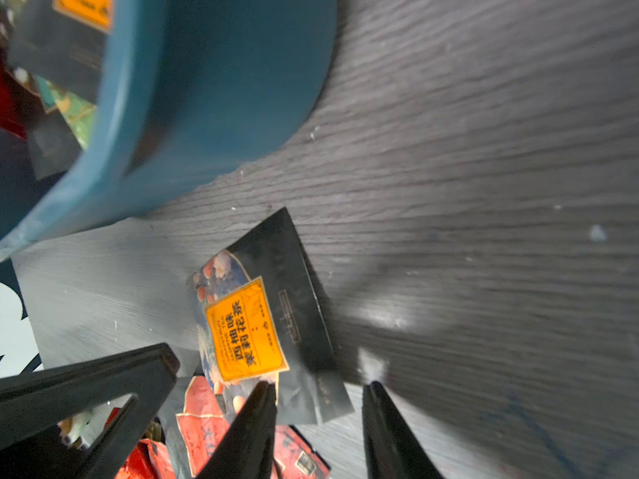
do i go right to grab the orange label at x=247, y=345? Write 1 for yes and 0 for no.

0

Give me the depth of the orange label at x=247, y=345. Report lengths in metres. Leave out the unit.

0.126

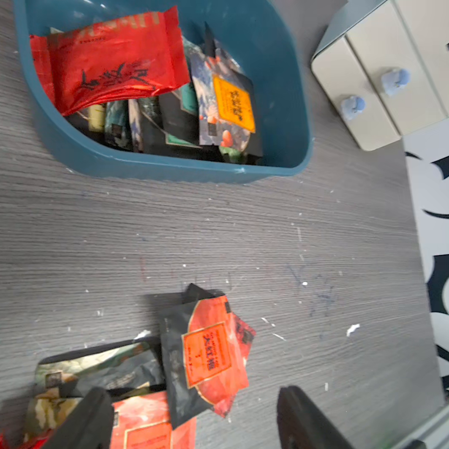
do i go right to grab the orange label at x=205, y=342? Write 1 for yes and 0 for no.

1

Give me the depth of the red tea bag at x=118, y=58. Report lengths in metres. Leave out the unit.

0.194

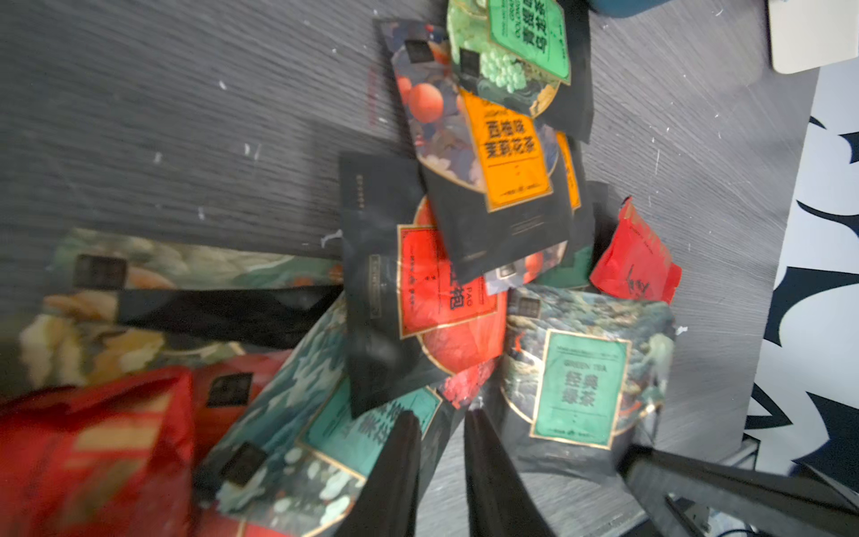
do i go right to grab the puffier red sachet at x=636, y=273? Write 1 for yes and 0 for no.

1

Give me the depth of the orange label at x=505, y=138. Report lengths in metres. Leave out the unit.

0.117

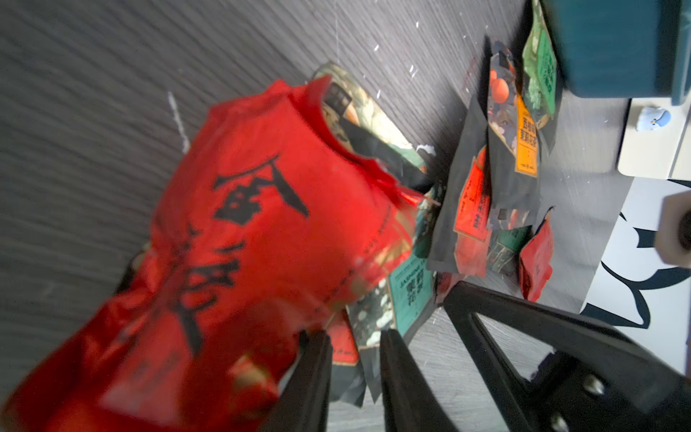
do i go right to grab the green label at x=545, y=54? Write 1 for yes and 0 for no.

1

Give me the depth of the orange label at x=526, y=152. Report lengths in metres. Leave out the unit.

0.147

